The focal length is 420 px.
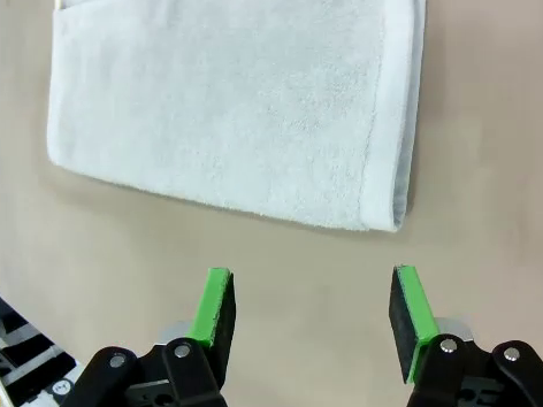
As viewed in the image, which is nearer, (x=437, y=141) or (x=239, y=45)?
(x=437, y=141)

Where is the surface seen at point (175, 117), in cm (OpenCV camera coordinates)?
(-7.2, -6.3, 30.1)

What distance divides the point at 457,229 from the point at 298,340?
14.7 cm

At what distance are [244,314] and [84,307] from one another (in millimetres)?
253

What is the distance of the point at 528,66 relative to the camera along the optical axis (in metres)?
0.17

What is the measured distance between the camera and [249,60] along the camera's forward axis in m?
0.26

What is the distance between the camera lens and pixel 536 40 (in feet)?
0.55

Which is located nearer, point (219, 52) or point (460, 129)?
point (460, 129)

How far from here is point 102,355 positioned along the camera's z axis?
0.320ft

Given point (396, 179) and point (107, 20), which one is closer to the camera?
point (396, 179)

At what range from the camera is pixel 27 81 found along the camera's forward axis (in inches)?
16.21

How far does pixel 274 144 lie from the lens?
0.26m

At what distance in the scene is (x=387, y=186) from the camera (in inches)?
8.63

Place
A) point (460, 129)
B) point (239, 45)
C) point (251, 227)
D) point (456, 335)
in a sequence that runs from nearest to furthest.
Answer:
point (456, 335) < point (460, 129) < point (239, 45) < point (251, 227)

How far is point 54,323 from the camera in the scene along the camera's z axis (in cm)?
53.7

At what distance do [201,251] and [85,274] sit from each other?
196 mm

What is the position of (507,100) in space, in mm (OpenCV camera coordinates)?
(122, -52, 186)

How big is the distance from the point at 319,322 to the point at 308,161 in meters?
0.12

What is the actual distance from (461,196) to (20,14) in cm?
49.5

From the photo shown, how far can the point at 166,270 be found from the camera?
1.168 feet

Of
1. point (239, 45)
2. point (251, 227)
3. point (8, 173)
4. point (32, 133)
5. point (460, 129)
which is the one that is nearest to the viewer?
point (460, 129)

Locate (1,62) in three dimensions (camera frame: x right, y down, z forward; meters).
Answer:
(-0.356, -0.176, 0.442)

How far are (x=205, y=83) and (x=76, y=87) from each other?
162mm
